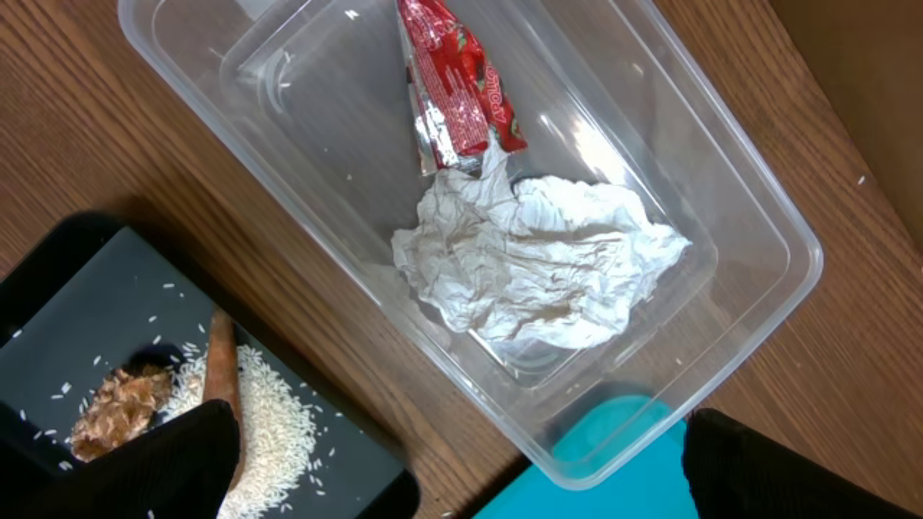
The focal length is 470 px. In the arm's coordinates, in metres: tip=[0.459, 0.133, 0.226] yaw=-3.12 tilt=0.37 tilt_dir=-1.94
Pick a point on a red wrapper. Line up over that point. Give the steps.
Red wrapper: pixel (463, 107)
Where the gripper would land: (416, 281)
Offset right in the picture ≈ 0.027 m
Offset up in the picture ≈ 0.102 m
Picture right, in the arm's axes = (cos(yaw), sin(yaw)) = (cos(-3.12), sin(-3.12)) = (-1.000, -0.022)
Picture up, in the arm's axes = (-sin(yaw), cos(yaw)) = (0.022, -1.000)
Move = offset right × picture right + offset up × picture up = 0.027 × (-1.000, -0.022) + 0.102 × (0.022, -1.000) = (-0.025, -0.103) m
New position = tip + move = (0.459, 0.133) + (-0.025, -0.103) = (0.434, 0.030) m
Length of the move = √((-0.025)² + (-0.103)²) = 0.106 m
Lined up before moving (within 0.02 m)? 0.106 ≥ 0.02, so no
